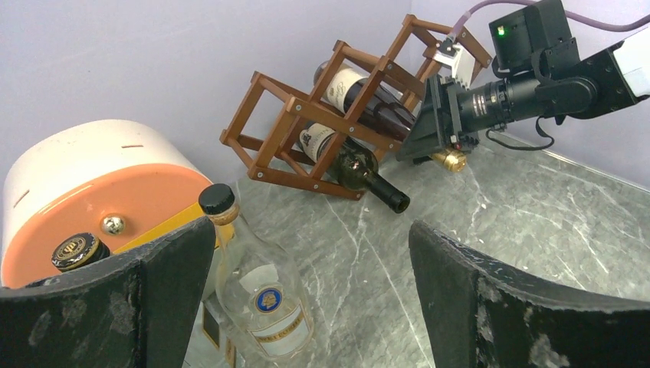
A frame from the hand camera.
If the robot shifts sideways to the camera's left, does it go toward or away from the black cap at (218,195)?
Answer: toward
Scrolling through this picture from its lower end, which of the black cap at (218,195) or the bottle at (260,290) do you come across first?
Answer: the bottle
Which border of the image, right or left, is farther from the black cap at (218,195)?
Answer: right
